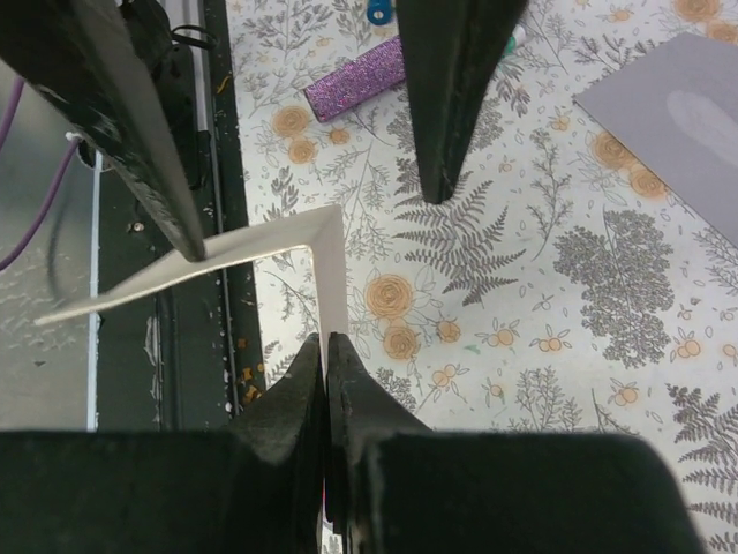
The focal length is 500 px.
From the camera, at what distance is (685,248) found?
41.3 centimetres

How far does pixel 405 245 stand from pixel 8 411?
38.5 cm

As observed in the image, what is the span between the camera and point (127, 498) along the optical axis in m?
0.029

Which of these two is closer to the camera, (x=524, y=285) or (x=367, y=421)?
(x=367, y=421)

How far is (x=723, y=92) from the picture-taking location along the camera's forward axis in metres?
0.461

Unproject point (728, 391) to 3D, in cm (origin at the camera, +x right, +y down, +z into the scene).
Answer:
(25.4, 8.2, 37.0)

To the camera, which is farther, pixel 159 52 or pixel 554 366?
pixel 159 52

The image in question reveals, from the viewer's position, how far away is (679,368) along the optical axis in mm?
380

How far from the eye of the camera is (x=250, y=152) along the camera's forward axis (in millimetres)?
497

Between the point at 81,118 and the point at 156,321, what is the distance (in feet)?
1.220

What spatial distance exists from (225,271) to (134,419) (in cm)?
15.1

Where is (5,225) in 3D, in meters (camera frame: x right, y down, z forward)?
(-0.387, -0.055, 0.498)

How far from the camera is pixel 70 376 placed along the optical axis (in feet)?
1.395

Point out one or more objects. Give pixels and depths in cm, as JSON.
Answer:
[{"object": "envelope", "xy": [715, 126], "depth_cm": 45.0}]

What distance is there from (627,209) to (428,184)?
0.345 m

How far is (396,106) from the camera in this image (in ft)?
1.631

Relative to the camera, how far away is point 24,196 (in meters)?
0.509

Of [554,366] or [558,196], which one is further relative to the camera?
[558,196]
